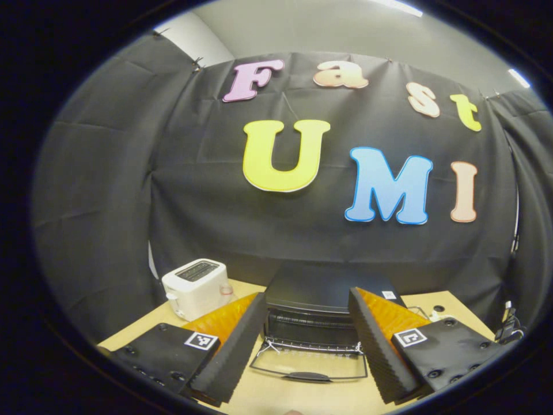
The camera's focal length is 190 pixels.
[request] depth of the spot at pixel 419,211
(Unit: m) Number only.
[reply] 0.563
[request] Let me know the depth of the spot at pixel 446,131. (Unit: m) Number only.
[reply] 0.483
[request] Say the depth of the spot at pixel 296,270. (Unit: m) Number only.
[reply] 0.528
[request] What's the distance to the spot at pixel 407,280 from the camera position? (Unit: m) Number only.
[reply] 0.578
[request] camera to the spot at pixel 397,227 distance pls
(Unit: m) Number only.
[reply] 0.587
